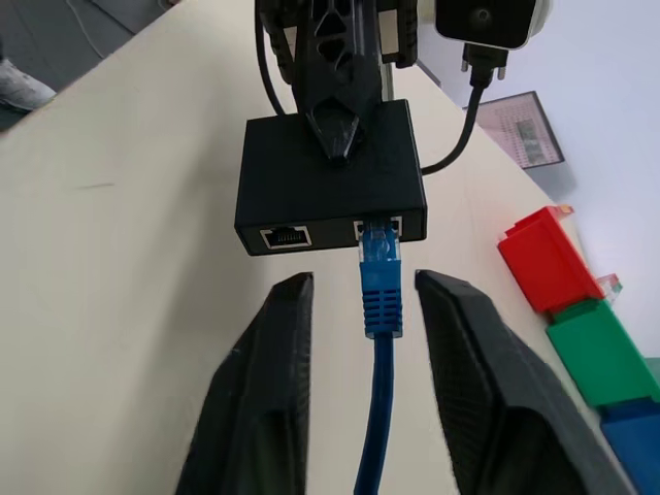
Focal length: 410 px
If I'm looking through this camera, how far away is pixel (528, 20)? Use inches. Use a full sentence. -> The distance from the camera to pixel (528, 20) is 6 in.
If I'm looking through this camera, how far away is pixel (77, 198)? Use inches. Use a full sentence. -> The distance from the camera to pixel (77, 198) is 8 in.
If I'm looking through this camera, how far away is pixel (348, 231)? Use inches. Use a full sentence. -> The distance from the camera to pixel (348, 231) is 5 in.
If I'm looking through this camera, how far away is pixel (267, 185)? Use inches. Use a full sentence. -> The distance from the camera to pixel (267, 185) is 5 in.
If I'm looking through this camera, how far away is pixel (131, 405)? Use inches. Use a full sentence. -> The distance from the camera to pixel (131, 405) is 6 in.
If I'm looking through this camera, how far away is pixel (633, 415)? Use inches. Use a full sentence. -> The distance from the camera to pixel (633, 415) is 18 in.
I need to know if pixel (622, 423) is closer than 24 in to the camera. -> yep
